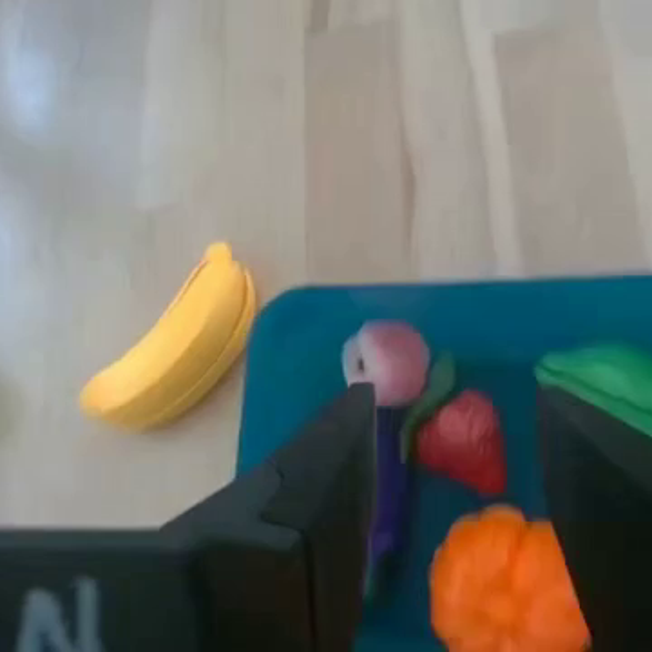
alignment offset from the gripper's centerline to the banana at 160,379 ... 10.6 centimeters left / 5.1 centimeters down
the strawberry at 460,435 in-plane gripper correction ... 1.4 centimeters right / 5.2 centimeters down
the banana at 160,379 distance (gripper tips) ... 17.0 centimeters
